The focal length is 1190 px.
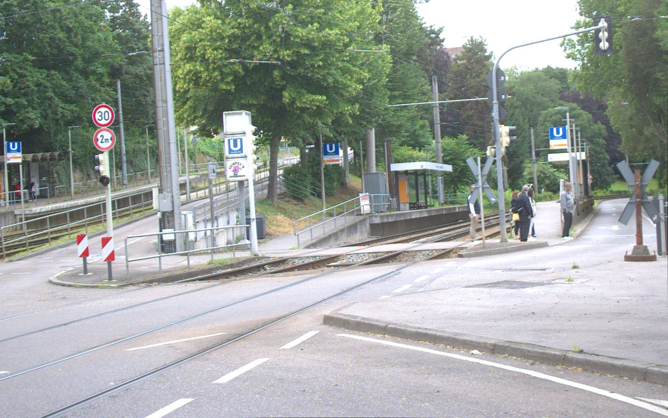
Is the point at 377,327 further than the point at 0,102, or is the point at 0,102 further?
the point at 0,102

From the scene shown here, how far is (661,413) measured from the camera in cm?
814

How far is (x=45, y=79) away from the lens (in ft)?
222

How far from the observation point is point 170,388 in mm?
9931

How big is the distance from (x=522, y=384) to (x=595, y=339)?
2189mm

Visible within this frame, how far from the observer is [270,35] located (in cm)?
4707

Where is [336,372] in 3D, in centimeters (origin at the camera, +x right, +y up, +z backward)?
(4, -147, -1054)

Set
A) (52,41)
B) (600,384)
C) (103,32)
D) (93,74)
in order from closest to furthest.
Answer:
(600,384)
(52,41)
(103,32)
(93,74)

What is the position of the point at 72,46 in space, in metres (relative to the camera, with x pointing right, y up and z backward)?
(-15.38, 9.27, -70.63)

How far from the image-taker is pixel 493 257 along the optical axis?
95.0ft

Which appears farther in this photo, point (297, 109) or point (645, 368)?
point (297, 109)

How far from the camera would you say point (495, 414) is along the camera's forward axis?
27.1 ft

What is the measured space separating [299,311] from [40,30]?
5585 centimetres

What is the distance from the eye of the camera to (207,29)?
47.1m

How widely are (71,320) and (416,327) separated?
6.42m

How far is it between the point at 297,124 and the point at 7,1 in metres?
30.8

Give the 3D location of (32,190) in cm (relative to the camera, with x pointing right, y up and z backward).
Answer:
(-1460, 70, -5811)

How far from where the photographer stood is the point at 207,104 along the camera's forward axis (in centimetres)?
4819

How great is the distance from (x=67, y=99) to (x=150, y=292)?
49.1m

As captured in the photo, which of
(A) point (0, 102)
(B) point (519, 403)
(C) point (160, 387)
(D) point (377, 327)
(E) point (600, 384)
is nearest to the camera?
(B) point (519, 403)

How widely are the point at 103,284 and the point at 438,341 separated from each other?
44.5ft

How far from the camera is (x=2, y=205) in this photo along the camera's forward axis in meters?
63.1

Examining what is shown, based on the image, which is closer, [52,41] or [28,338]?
[28,338]
